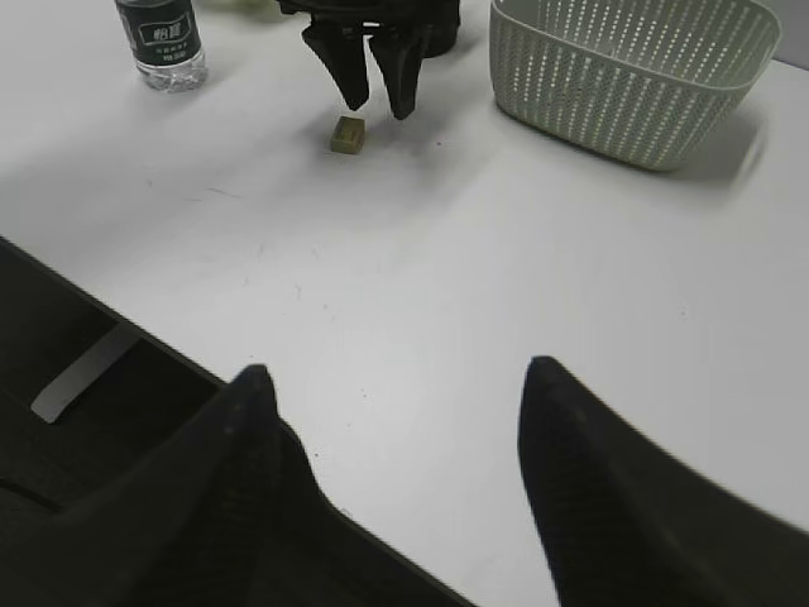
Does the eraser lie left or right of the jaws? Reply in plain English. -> Should be left.
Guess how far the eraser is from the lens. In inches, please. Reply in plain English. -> About 19.8 inches.
